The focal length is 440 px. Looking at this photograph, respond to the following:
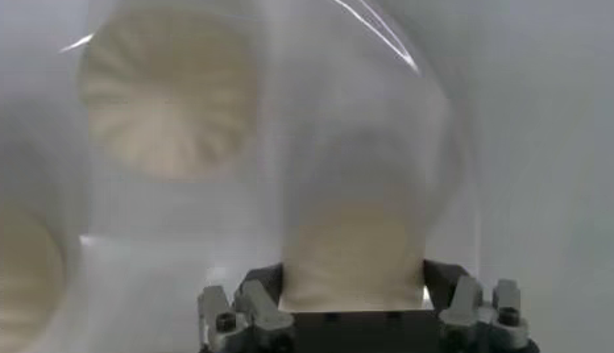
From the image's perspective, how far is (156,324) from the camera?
23.7 cm

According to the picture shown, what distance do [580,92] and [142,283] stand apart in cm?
28.7

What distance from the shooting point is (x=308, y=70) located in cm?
23.3

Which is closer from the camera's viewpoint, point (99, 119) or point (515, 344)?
point (515, 344)

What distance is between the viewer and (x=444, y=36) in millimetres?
253

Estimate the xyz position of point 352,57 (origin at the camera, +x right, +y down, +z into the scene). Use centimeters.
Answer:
(2.4, -6.3, 23.0)

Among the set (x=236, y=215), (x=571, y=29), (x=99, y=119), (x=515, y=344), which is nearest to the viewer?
(x=515, y=344)

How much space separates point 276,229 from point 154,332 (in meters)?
0.084

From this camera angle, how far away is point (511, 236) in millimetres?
266

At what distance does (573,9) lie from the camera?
0.262 metres

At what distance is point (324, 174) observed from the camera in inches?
9.51

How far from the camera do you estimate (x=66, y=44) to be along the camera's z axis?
0.217m

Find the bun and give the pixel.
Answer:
(355,246)

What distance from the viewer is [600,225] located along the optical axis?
0.897ft

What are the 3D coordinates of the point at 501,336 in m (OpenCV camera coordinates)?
(0.068, 0.056, 0.145)

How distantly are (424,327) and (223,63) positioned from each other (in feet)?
0.507

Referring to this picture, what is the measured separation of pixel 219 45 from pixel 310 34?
1.84 inches

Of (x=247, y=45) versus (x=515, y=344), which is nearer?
(x=515, y=344)
